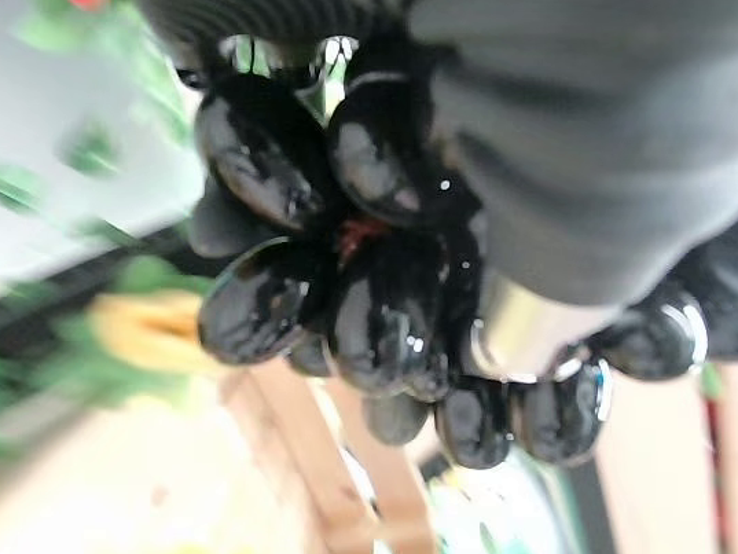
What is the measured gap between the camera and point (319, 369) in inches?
4.09

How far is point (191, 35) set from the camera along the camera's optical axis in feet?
0.243

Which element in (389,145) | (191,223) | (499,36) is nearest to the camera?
(499,36)

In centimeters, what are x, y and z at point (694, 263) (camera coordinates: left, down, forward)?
(-6.3, -0.3, 8.6)

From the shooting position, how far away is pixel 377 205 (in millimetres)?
79

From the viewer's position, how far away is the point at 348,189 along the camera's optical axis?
0.080 metres

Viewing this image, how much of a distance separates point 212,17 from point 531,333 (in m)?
0.071

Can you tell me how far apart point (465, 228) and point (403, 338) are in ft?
0.089

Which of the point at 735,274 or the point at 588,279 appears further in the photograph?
the point at 735,274

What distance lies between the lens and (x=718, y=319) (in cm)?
8.6

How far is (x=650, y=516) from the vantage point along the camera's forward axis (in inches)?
8.90

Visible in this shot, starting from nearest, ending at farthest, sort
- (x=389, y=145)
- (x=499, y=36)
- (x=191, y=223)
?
(x=499, y=36)
(x=389, y=145)
(x=191, y=223)

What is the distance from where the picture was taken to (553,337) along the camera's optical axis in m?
0.069

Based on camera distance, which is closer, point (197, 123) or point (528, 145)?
point (528, 145)

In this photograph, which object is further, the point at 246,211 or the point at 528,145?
the point at 246,211

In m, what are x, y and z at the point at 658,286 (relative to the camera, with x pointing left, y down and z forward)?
(-0.055, 0.002, 0.084)

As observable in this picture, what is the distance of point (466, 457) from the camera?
0.108 metres

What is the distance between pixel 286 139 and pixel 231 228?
27mm

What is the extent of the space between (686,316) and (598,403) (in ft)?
0.081

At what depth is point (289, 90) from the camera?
0.087m

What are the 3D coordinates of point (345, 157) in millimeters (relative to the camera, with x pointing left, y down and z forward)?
(4, -21, 76)
